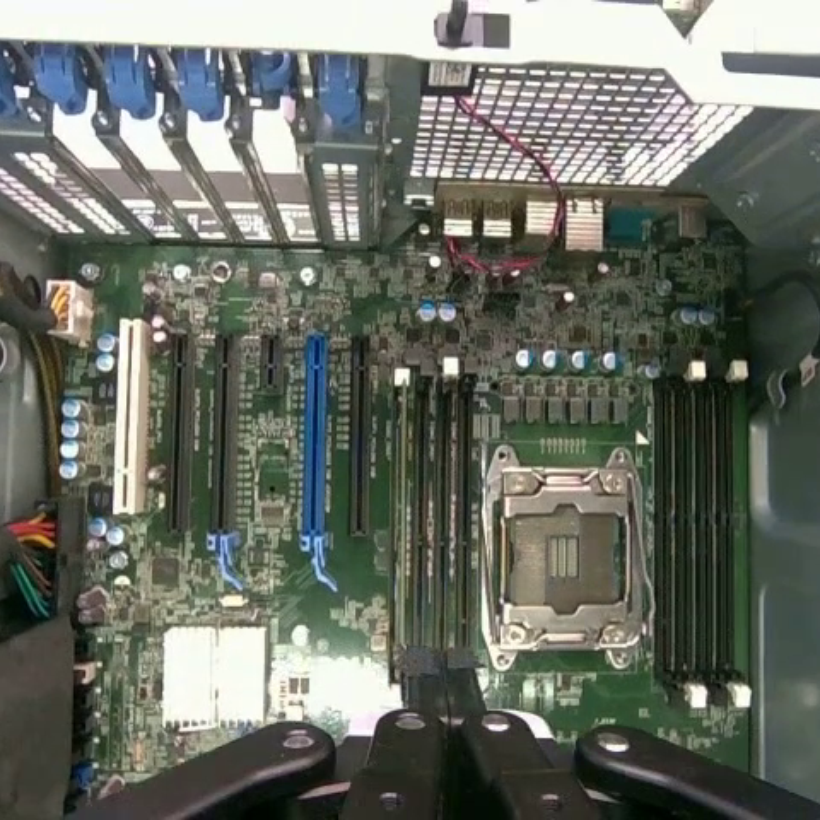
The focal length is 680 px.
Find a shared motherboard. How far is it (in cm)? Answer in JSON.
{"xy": [340, 462], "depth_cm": 31.4}
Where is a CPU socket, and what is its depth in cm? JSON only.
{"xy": [564, 550], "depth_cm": 31.5}
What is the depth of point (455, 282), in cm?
30.6
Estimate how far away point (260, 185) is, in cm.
24.7
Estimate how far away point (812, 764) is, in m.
0.276
